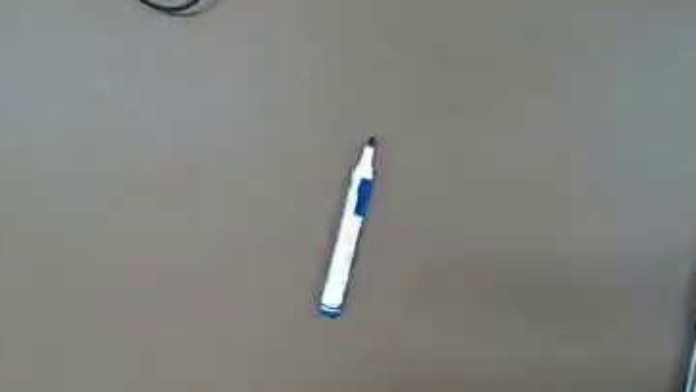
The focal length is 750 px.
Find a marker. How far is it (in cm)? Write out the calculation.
Position in the image: (348, 229)
Endpoints: (329, 315), (372, 139)
Size in pixels = √((372 - 329)² + (315 - 139)²) = 181 px
Real size ≈ 13.5 cm
Depth = focal length × real size / size in pixels = 750 × 13.5 / 181 = 55.9 cm
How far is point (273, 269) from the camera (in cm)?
57.7
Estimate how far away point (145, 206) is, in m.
0.576
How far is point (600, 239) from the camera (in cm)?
55.8
